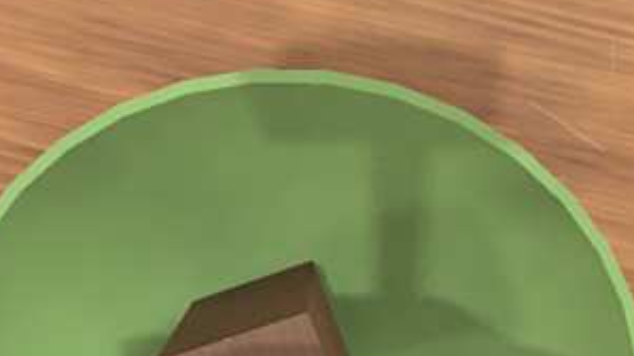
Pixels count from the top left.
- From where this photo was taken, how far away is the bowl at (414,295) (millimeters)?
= 187
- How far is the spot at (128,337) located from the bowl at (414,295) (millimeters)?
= 100
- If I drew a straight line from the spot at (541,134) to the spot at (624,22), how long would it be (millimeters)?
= 42
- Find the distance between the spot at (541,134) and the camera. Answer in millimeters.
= 182
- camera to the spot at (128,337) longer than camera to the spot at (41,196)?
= yes
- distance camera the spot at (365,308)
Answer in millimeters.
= 189
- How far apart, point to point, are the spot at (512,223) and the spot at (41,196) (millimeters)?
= 128
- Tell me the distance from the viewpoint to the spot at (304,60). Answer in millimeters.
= 180
